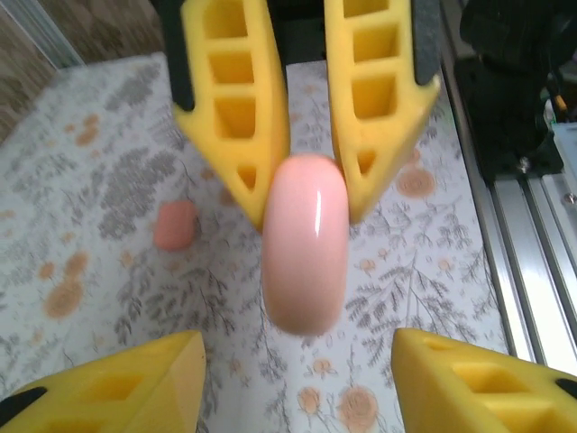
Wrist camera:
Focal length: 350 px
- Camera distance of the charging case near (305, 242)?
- ~7.7 cm.
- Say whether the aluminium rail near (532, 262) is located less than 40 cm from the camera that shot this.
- Yes.
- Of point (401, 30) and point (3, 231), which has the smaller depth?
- Point (401, 30).
